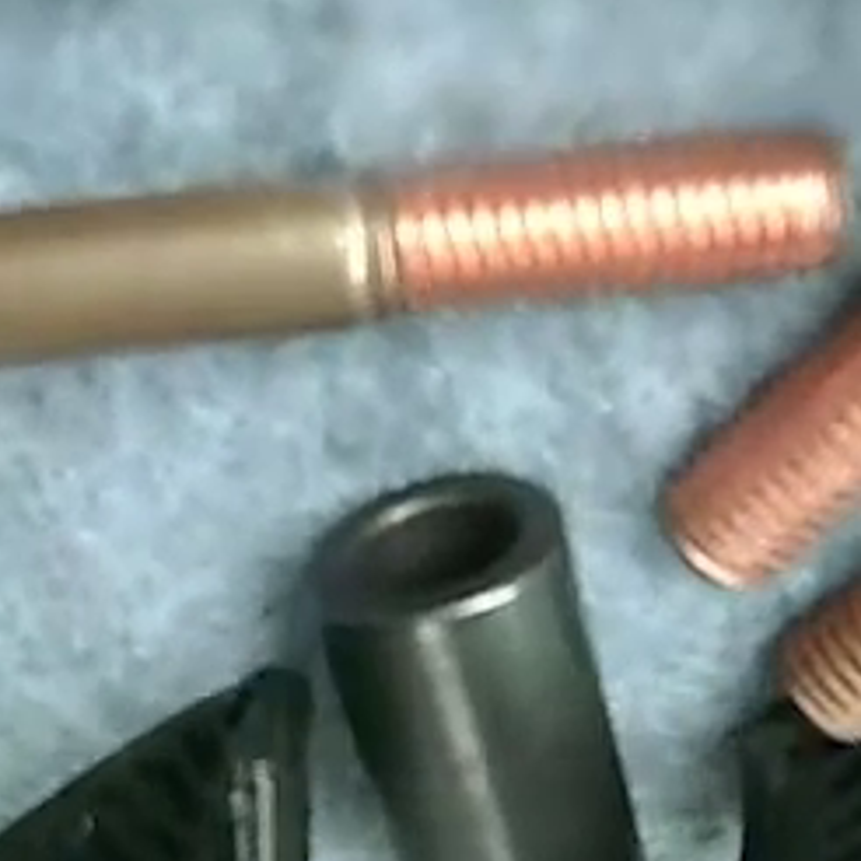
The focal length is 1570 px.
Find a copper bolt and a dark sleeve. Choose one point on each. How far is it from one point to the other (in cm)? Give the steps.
Copper bolt: pixel (201, 260), depth ≈ 9.5 cm
Dark sleeve: pixel (484, 733), depth ≈ 10.4 cm
Gap in the image plane ≈ 3.5 cm
Depth gap = 10.4 - 9.5 = 0.9 cm
Straight-line distance = √(gap in the image plane² + depth gap²) = √(3.5² + 0.9²) = 3.6 cm
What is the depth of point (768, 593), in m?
0.114
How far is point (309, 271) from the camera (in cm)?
9.5
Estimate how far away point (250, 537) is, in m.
0.114
